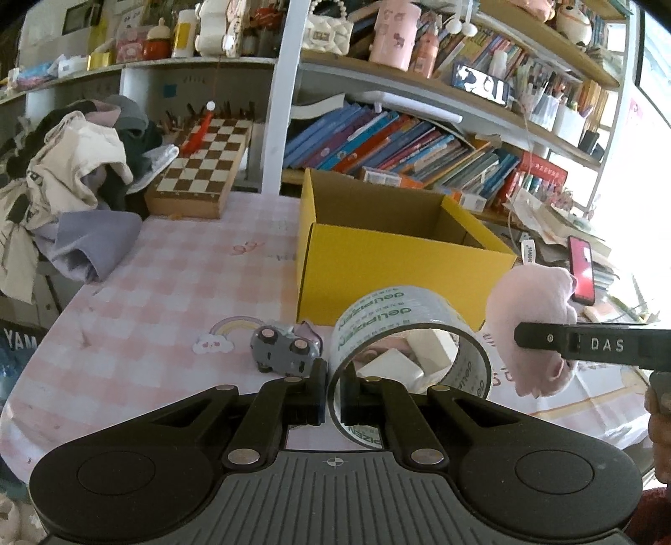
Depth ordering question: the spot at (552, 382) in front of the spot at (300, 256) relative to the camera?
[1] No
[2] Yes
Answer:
2
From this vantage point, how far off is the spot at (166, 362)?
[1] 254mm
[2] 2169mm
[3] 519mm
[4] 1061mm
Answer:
1
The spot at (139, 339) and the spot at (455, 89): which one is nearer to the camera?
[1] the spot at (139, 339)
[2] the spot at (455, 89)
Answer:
1
